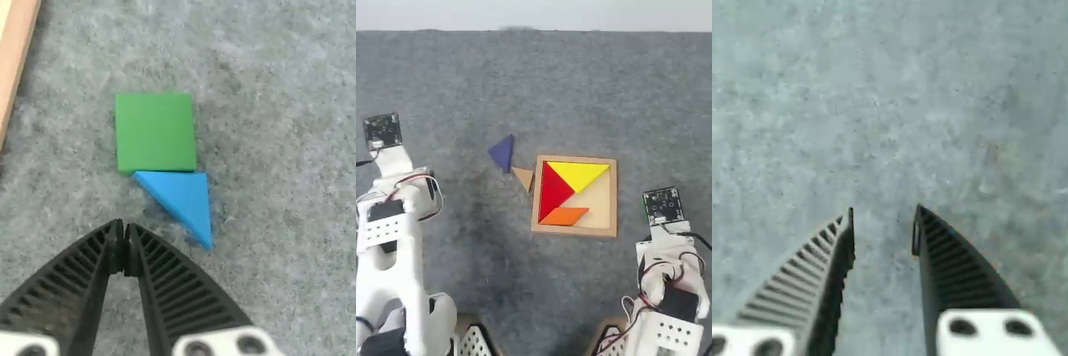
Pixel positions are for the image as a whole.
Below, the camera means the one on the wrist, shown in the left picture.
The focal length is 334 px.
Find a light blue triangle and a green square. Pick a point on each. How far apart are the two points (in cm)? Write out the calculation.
Light blue triangle: at (182, 203), depth ≈ 14.8 cm
Green square: at (156, 133), depth ≈ 15.1 cm
Gap in the image plane ≈ 3.3 cm
Depth gap = 15.1 - 14.8 = 0.3 cm
Straight-line distance = √(gap in the image plane² + depth gap²) = √(3.3² + 0.3²) = 3.3 cm
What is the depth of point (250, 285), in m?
0.162
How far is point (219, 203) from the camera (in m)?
0.165
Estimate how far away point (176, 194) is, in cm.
14.8
